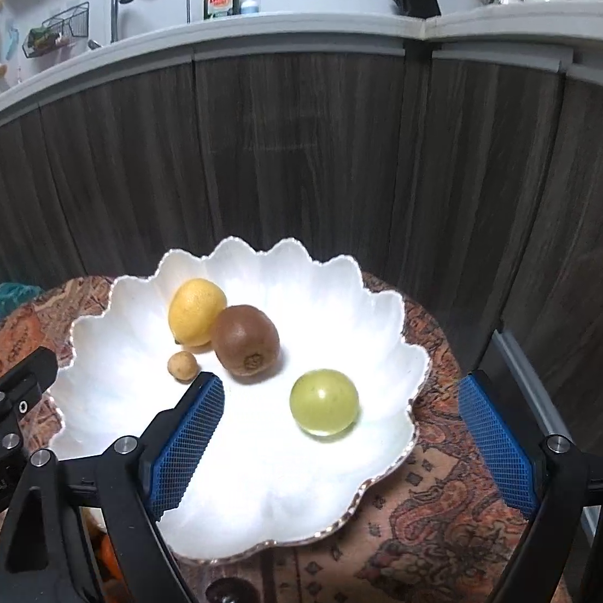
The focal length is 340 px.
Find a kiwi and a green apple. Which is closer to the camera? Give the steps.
Kiwi: at (246, 340), depth ≈ 24.5 cm
Green apple: at (323, 401), depth ≈ 21.2 cm
Depths: 21.2 < 24.5
Answer: green apple
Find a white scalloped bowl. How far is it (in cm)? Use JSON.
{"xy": [249, 479], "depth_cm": 19.9}
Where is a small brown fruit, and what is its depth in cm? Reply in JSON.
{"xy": [183, 366], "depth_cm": 25.0}
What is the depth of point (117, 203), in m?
0.622
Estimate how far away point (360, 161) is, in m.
0.652
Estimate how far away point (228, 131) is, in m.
0.579
